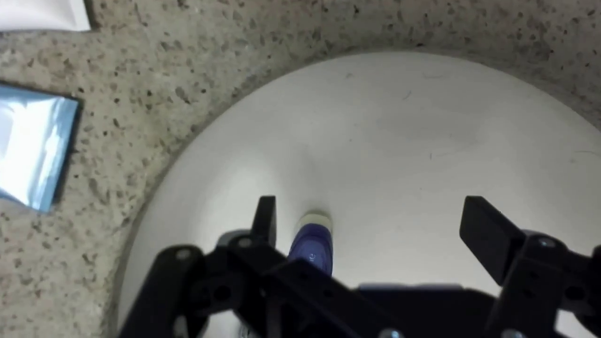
> The surface at (x=347, y=213) is how far from the camera, in cm?
29.7 centimetres.
> How far is the surface at (x=566, y=90) from where the picture was taken, in cm?
16.6 centimetres.
> Compute the norm of the vector from the surface at (x=347, y=213) to the surface at (x=41, y=213). Report lengths in cm.
21.1 centimetres.
> Please report the distance between the lens and the surface at (x=36, y=61). Report lengths in cm.
15.8 centimetres.
> What depth would a depth sensor at the camera report for the surface at (x=382, y=55), in cm?
16.9 centimetres.
